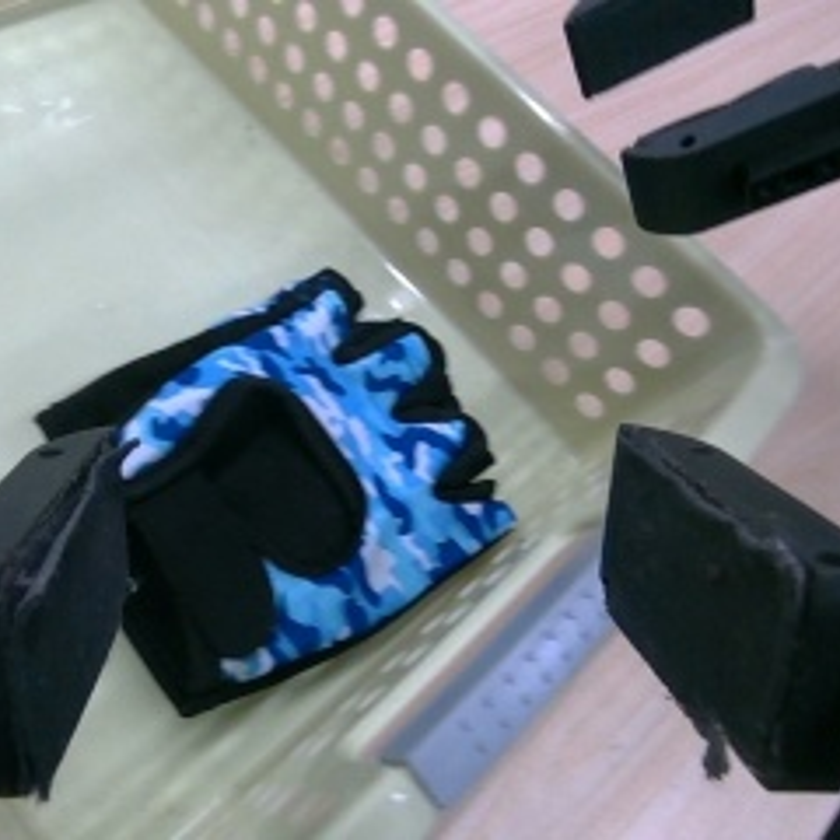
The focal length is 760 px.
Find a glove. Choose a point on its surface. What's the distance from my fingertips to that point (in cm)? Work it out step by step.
Where the fingertips would meet: at (372, 470), depth: about 11.4 cm
Glove: at (309, 498), depth: about 20.4 cm
Forward = object depth - fingertip depth = 20.4 - 11.4 = 9.0 cm
Right of the fingertips: about -0.9 cm
Down from the fingertips: about 1.3 cm
Total distance = sqrt(forward^2 + right^2 + down^2) = sqrt(9.0^2 + (-0.9)^2 + 1.3^2) = 9.1 cm
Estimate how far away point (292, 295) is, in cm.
24.3
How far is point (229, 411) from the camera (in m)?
0.19
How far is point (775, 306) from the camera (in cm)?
30.9
